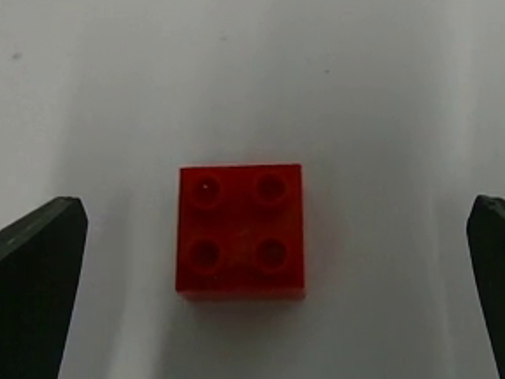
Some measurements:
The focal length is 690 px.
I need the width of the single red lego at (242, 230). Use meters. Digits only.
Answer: 0.030
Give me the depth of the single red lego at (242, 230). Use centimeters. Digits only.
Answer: 16.7
